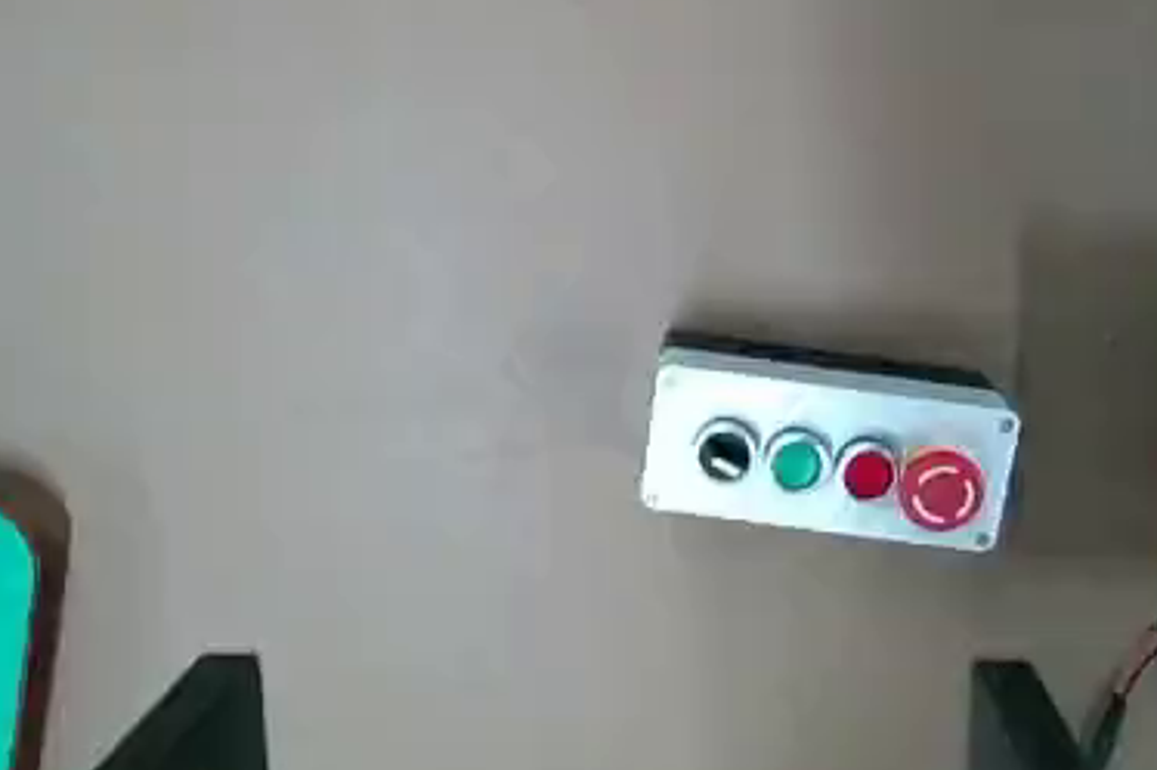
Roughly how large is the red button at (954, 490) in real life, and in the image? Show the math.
Physical size ≈ 3.8 cm
Edge pixels: (901, 490), (985, 490)
Apparent size = 985 - 901 = 84 px
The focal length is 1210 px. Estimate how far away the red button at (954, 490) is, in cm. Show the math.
Distance from the camera = focal length * physical size / apparent size = 1210 * 3.8 / 84 = 54.7 cm
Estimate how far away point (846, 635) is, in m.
0.65
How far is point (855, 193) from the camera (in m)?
0.60
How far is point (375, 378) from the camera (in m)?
0.62
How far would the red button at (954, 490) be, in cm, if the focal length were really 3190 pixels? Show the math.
Distance from the camera = focal length * physical size / apparent size = 3190 * 3.8 / 84 = 144.3 cm
